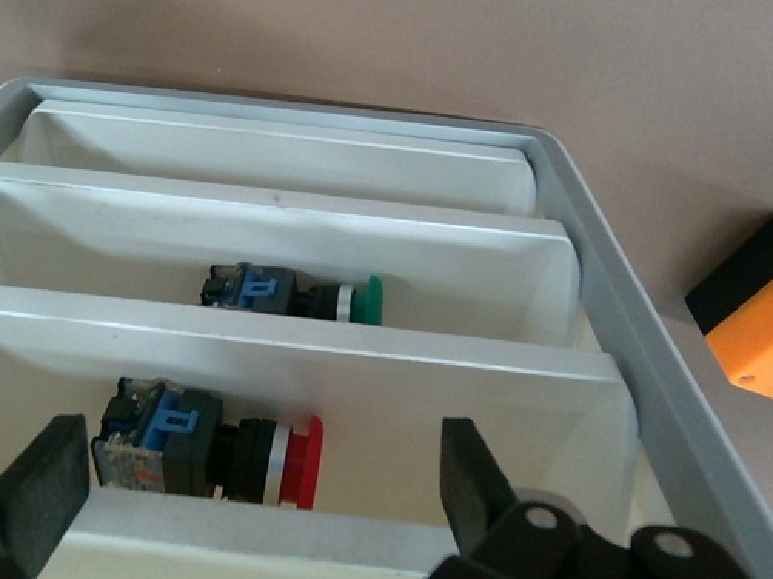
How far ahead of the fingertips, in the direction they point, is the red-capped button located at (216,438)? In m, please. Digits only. 0.043
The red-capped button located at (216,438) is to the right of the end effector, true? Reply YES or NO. NO
